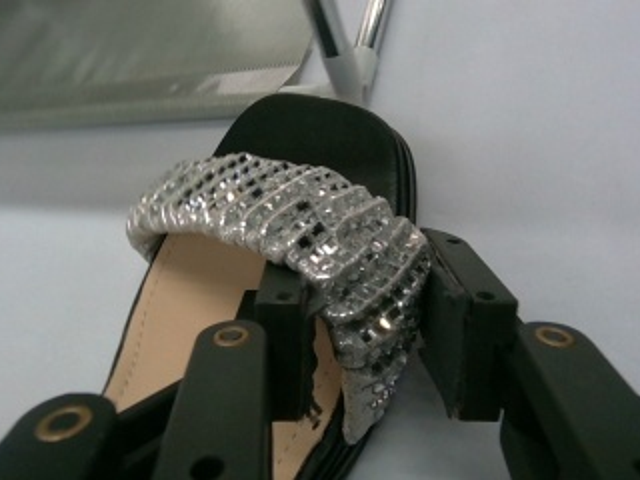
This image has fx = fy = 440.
The distance from the camera to the silver sequinned toe strap at (275,211) is 8.4 cm.
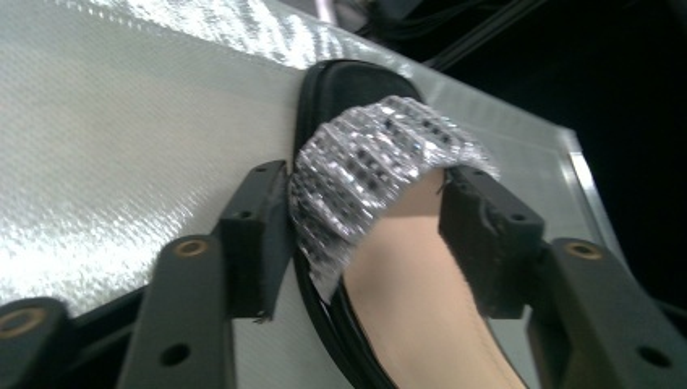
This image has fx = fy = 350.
The distance from the camera to the spot at (420,44) is 140.4 cm.
